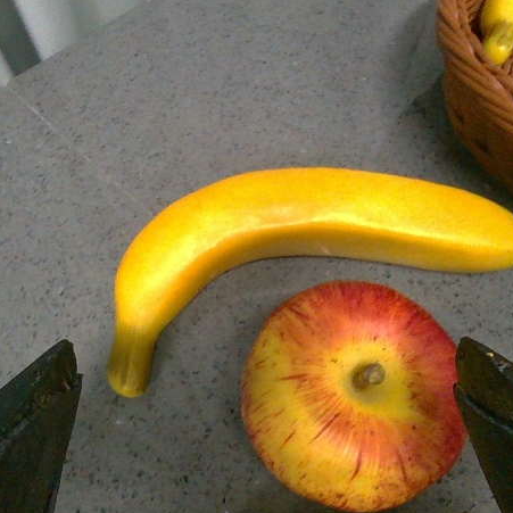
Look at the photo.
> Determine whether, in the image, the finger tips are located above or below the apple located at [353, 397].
Above
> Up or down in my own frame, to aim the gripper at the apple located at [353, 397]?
Down
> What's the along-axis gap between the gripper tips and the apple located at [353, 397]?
0.9 centimetres
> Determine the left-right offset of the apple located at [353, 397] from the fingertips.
Right: 2.8 centimetres
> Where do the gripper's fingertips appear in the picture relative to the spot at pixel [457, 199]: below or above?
Below
